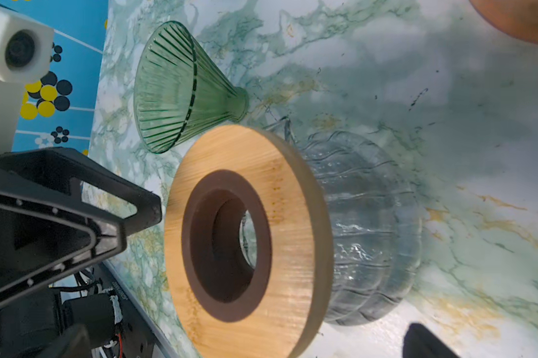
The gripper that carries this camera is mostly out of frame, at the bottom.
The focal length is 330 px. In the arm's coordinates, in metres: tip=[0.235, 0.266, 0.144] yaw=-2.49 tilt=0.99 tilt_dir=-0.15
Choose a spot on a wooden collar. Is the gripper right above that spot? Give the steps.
Wooden collar: pixel (294, 256)
Where the gripper would land: (299, 321)
Offset right in the picture ≈ 0.001 m
Offset up in the picture ≈ 0.021 m
Picture right, in the arm's axes = (cos(yaw), sin(yaw)) = (cos(-2.49), sin(-2.49)) = (-0.795, -0.606)
Picture up, in the arm's axes = (-sin(yaw), cos(yaw)) = (0.606, -0.795)
Move = offset right × picture right + offset up × picture up = 0.001 × (-0.795, -0.606) + 0.021 × (0.606, -0.795) = (0.012, -0.017) m
Goal = tip + move = (0.235, 0.266) + (0.012, -0.017) = (0.247, 0.249) m
Length of the move = √(0.012² + (-0.017)²) = 0.021 m
Lined up (within 0.02 m)? 0.021 ≥ 0.02, so no
